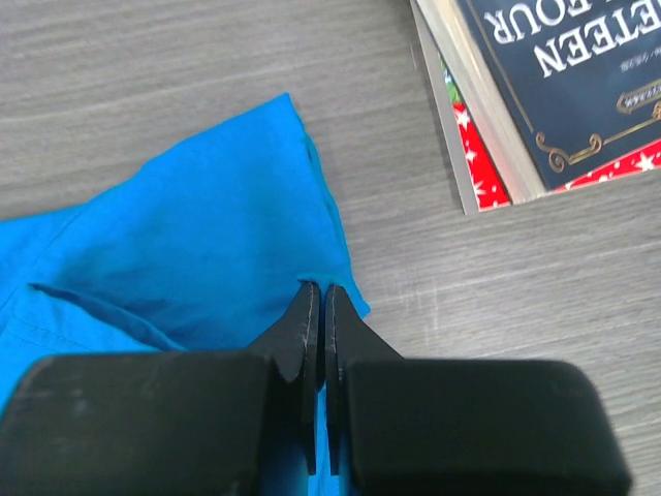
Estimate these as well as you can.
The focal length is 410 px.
> In this picture, how far from the camera is the spot at x=174, y=69, in metres?
I'd say 0.206 m.
> The spot at x=426, y=306 is how far from the spot at x=174, y=69, in metres?
0.177 m or so.
> Compute the depth of the spot at x=79, y=300 in camera coordinates. Report lengths in metres.
Roughly 0.182 m.
> How far does the spot at x=405, y=285 lie from the point of view of this shot, in metres?
Roughly 0.206 m.
